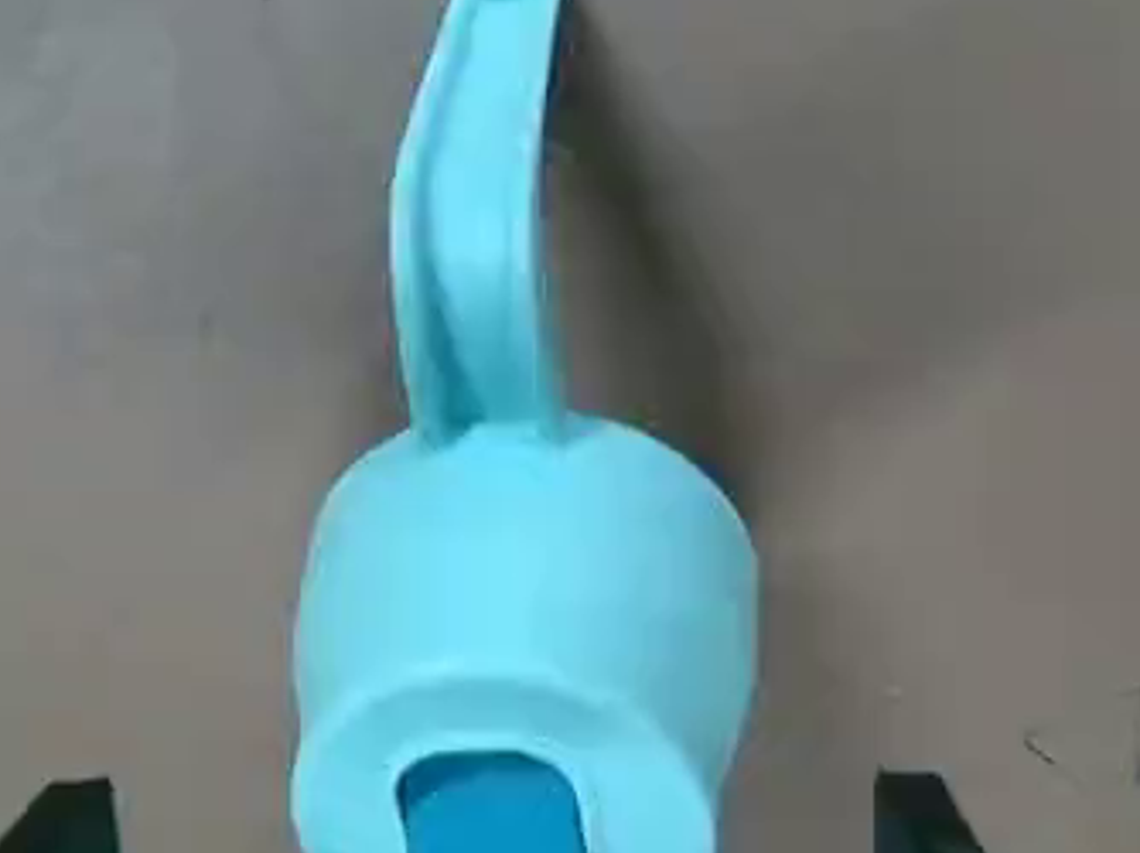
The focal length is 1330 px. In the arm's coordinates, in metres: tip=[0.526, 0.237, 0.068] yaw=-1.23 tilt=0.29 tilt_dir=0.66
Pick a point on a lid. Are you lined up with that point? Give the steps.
Lid: pixel (523, 615)
Going straight down, the gripper lands at: (505, 795)
Offset right in the image ≈ 0.002 m
Offset up in the image ≈ 0.021 m
Image right, in the arm's axes = (cos(yaw), sin(yaw)) = (cos(-1.23), sin(-1.23)) = (0.334, -0.942)
Image up, in the arm's axes = (-sin(yaw), cos(yaw)) = (0.942, 0.334)
Move = offset right * image right + offset up * image up = 0.002 * (0.334, -0.942) + 0.021 * (0.942, 0.334) = (0.020, 0.005) m
Goal = tip + move = (0.526, 0.237) + (0.020, 0.005) = (0.546, 0.242) m
Distance to move = sqrt(0.020^2 + 0.005^2) = 0.021 m
Lined up (within 0.02 m)? 0.021 >= 0.02, so no
